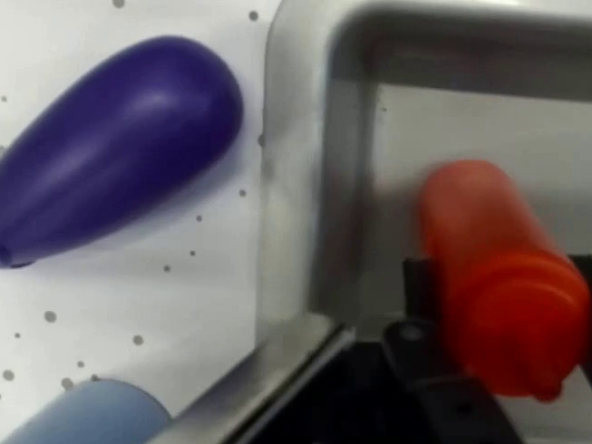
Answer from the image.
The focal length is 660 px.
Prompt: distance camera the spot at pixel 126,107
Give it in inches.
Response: 5.7

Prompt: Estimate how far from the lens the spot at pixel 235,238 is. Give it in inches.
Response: 6.7

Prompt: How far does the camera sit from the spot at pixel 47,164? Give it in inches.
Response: 6.0

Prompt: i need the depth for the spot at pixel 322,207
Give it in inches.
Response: 6.7

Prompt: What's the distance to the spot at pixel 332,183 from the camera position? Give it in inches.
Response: 7.0

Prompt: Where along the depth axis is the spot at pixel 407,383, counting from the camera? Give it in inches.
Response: 4.1

